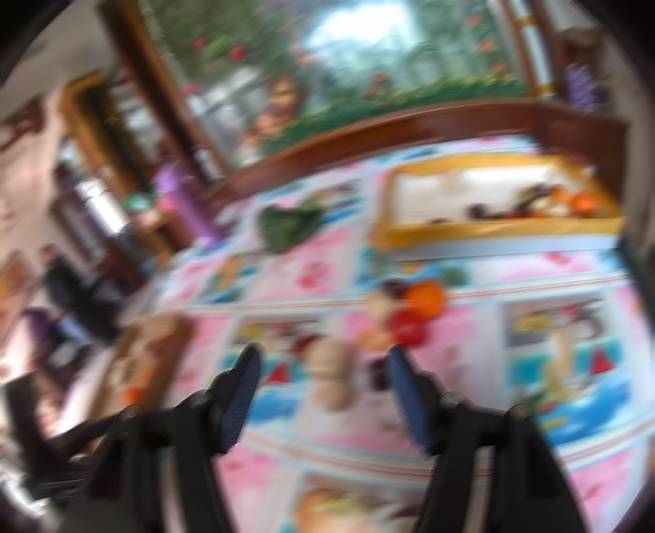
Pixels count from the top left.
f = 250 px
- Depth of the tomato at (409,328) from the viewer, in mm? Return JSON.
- {"result_mm": 179}
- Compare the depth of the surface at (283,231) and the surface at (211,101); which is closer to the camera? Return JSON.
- {"result": "surface at (283,231)"}
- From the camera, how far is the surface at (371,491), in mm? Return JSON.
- {"result_mm": 123}
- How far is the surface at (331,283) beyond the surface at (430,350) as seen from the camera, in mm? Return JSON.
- {"result_mm": 102}
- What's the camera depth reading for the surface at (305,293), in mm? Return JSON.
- {"result_mm": 291}
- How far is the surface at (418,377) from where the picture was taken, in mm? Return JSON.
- {"result_mm": 79}
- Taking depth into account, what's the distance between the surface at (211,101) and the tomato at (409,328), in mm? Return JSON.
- {"result_mm": 1542}
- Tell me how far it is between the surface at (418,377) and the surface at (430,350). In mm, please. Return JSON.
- {"result_mm": 118}
